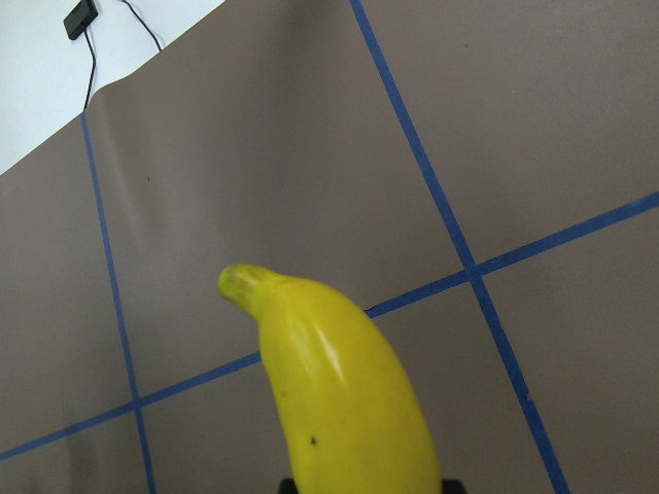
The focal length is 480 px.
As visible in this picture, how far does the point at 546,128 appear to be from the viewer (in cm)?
37.8

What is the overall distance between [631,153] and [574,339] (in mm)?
143

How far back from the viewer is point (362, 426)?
0.400 ft

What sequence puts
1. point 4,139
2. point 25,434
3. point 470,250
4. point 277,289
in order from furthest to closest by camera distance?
point 4,139 > point 25,434 > point 470,250 > point 277,289

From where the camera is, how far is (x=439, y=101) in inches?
16.60

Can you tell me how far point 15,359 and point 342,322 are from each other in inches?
26.99

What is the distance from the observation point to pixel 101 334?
57.9 cm

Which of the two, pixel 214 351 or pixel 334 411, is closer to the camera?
pixel 334 411

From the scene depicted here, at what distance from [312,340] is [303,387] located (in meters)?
0.013

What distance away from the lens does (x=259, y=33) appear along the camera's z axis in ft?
1.719

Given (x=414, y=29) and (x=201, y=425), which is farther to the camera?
(x=201, y=425)

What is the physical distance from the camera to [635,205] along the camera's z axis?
34.4cm

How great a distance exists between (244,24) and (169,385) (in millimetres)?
412

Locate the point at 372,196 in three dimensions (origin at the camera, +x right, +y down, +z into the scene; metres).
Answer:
(0.039, -0.046, 0.439)

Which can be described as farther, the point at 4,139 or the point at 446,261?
the point at 4,139

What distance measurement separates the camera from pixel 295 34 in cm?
50.2

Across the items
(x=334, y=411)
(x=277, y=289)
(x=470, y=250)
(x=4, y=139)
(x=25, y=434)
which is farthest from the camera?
(x=4, y=139)

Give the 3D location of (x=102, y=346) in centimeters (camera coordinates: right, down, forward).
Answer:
(-27.6, 12.3, 57.6)

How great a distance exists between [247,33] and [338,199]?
0.757ft

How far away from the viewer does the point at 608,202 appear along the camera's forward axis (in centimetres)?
35.2

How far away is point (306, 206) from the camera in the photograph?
18.50 inches

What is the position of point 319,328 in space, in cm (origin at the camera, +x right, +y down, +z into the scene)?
(-0.3, 2.4, 13.6)

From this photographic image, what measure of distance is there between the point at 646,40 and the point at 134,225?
21.25 inches
